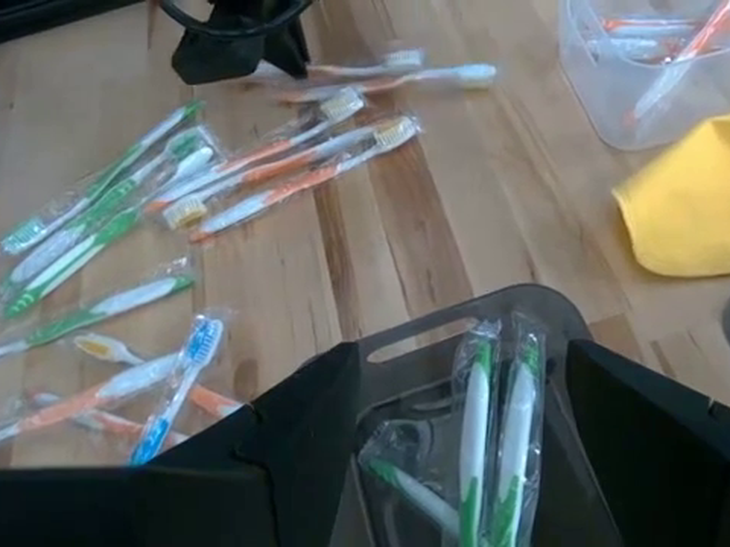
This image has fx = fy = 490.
Question: Given the wrist camera frame, should the end effector be moved up or down to point directly at the dark bin at pixel x=460, y=441?
Answer: down

